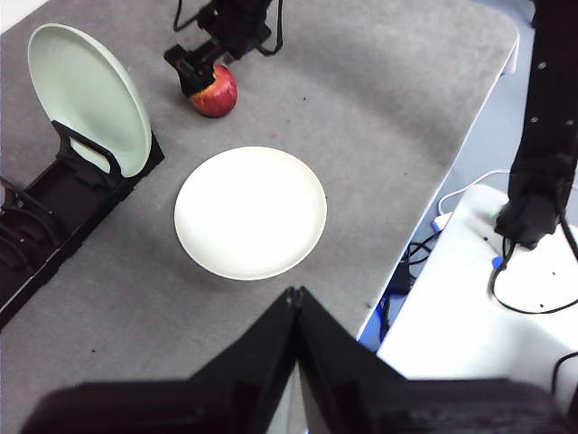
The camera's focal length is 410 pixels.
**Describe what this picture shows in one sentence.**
A robot's wrist camera looks down at a grey table with a white plate lying flat, a pale green plate standing in a black rack, and an apple beside another black robot arm.

**Please tell me the depth of the spot at (220, 233) as seen from the camera. [cm]**
54.4 centimeters

**Out of the spot at (135, 325) and the spot at (506, 32), which one is the farther away?**
The spot at (506, 32)

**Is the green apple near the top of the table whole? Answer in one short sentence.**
The apple near the top of the table is red, not green.

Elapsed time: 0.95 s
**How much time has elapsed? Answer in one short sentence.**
The elapsed time is 0.95 s.

**checking depth order, the spot at (104, 14) or the spot at (69, 271) nearer the camera?**
The spot at (69, 271)

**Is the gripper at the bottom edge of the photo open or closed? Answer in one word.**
Closed

**Give me the depth of the point seen at (250, 212). [cm]**
55.9 centimeters

